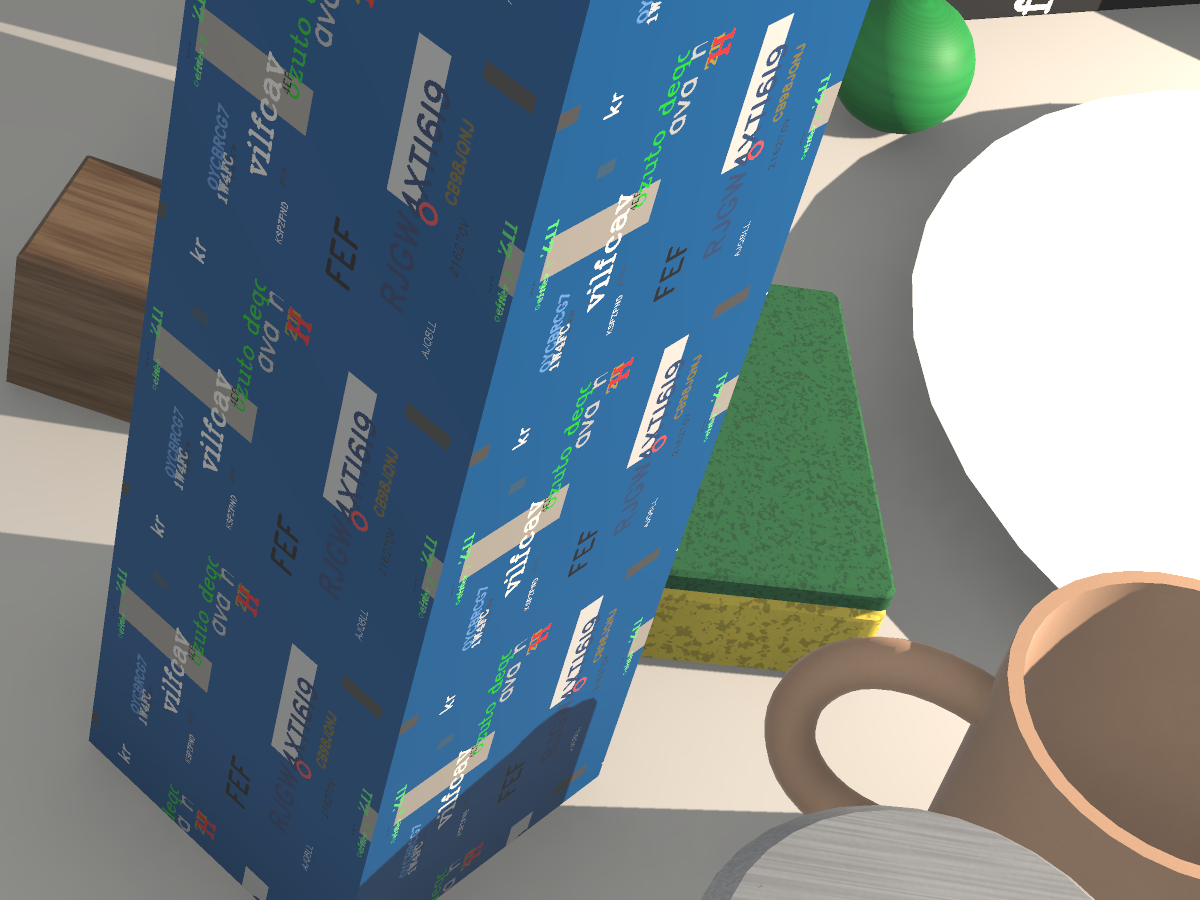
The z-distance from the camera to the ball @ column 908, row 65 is 26.8 inches.
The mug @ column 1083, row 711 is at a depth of 20.1 inches.
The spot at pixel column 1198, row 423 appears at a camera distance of 25.2 inches.
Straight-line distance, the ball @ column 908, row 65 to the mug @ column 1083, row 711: 9.1 inches.
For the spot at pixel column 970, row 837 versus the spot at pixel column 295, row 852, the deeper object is the spot at pixel column 295, row 852.
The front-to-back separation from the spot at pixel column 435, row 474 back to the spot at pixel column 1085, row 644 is 4.1 inches.
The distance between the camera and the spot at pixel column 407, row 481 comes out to 15.5 inches.
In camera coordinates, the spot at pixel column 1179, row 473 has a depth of 24.6 inches.
